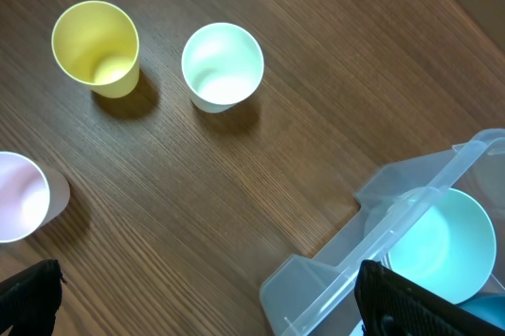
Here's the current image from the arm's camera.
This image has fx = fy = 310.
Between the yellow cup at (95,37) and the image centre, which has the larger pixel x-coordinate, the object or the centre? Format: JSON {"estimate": "the centre"}
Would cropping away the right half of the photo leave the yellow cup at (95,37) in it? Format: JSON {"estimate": "yes"}
